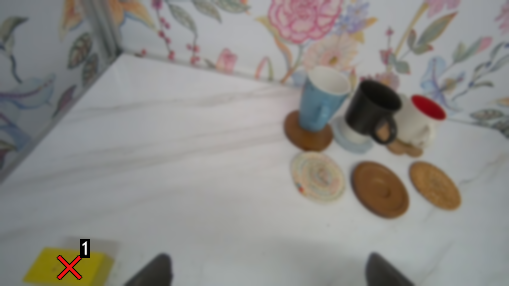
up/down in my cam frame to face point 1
In the wrist camera frame, the gripper points at point 1 by going down.

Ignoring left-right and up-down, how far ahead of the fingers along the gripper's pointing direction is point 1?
The approach-axis offset between the TCP and point 1 is 7.1cm.

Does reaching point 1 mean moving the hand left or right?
Aligning the TCP with point 1 requires a shift to the left.

